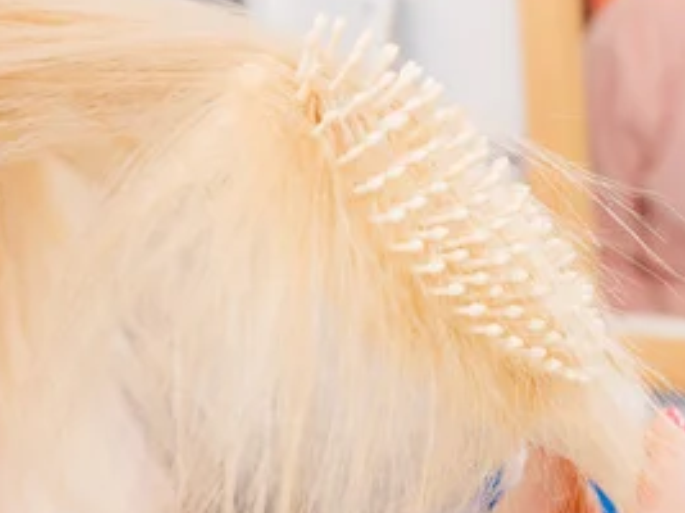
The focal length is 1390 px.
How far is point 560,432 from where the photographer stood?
34cm

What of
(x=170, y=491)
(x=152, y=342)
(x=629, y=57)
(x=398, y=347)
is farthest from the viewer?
(x=629, y=57)

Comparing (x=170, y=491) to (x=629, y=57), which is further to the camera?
(x=629, y=57)

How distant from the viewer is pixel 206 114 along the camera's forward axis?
340 mm

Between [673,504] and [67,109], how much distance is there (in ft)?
0.64

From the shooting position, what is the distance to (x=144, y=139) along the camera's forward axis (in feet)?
1.16

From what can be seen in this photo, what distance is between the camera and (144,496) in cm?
50

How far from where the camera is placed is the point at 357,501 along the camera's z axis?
14.3 inches

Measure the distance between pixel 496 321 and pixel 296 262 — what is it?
0.05 meters

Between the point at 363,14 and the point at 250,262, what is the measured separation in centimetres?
83

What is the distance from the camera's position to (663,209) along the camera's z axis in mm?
986

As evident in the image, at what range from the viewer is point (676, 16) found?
0.96 meters

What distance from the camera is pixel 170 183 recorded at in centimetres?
34

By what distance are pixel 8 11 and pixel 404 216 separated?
132mm

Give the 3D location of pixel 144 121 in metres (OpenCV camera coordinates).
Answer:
(-0.05, -0.03, 0.35)

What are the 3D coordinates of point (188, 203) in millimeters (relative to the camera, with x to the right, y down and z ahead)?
(-37, -13, 341)

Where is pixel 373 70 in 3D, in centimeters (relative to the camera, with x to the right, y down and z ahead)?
(1, -4, 33)

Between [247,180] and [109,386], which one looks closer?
[247,180]

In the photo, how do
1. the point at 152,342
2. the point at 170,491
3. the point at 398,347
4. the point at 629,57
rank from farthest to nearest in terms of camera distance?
the point at 629,57, the point at 170,491, the point at 152,342, the point at 398,347

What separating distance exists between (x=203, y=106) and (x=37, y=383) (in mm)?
110

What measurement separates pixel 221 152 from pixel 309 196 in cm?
2

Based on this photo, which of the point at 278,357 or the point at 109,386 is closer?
the point at 278,357

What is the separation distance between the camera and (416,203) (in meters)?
0.32
